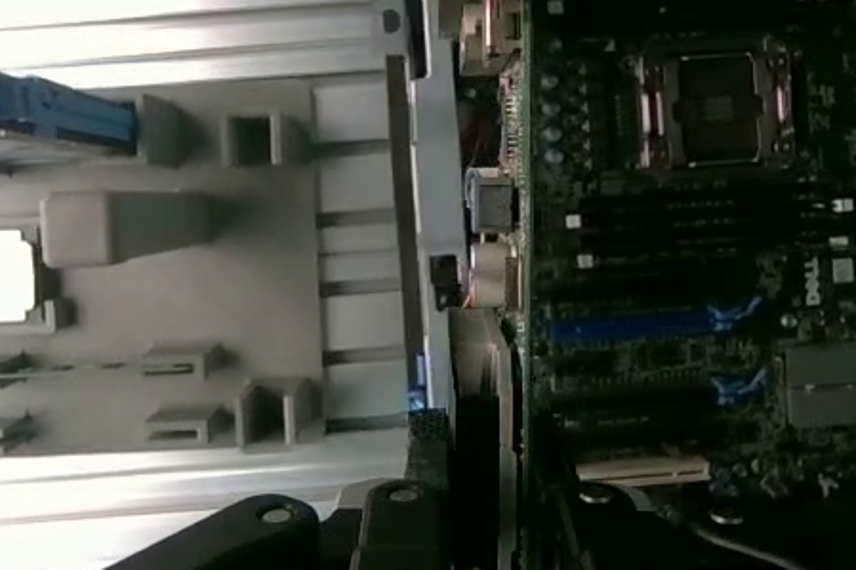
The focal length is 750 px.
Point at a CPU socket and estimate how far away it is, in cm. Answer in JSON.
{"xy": [713, 103], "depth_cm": 41.3}
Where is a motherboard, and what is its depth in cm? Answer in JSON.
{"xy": [734, 143], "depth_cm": 41.3}
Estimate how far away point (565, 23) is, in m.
0.411
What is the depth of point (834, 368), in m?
0.415
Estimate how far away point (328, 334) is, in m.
0.434
